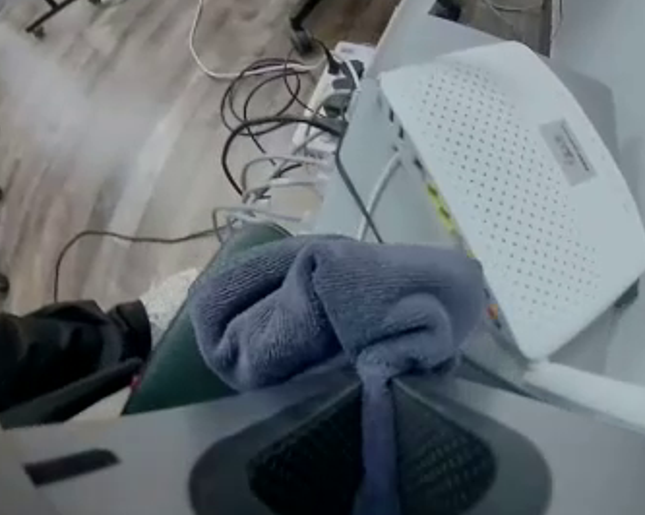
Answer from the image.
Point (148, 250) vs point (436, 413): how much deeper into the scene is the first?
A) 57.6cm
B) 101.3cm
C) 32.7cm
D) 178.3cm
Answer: A)
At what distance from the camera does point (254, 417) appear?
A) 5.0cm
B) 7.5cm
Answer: B)
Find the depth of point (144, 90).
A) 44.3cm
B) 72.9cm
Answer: B)
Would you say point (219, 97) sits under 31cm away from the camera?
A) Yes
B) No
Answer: B)
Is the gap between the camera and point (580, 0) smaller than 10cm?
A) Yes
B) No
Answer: B)
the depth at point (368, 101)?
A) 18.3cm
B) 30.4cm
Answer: A)
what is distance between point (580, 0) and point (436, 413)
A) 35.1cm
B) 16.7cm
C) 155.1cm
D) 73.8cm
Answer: D)
